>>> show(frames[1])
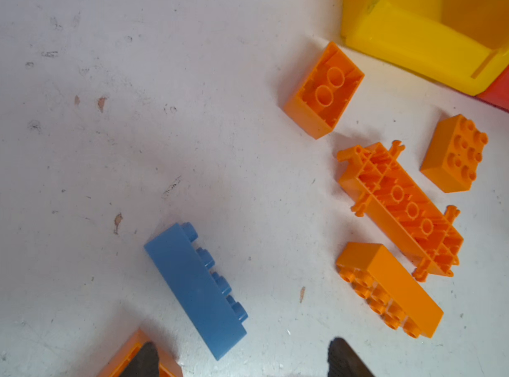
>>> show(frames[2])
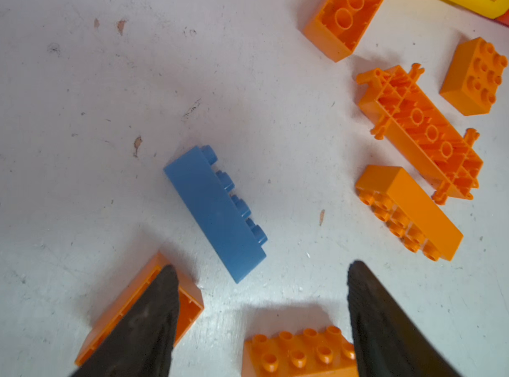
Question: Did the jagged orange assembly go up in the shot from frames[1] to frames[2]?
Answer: yes

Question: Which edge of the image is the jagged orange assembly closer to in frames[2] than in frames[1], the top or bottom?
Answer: top

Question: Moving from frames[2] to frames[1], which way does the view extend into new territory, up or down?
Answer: up

